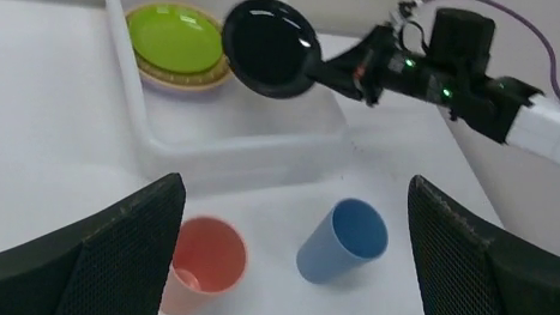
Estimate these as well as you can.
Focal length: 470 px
If I exchange the positions of the blue cup near (x=350, y=237) and the coral-red cup near (x=209, y=262), which way does the coral-red cup near (x=209, y=262) travel in this photo, left or right?
Options: right | left
right
When passing the coral-red cup near (x=209, y=262) over to the blue cup near (x=350, y=237), does the object travel leftward in the photo?
Options: yes | no
no
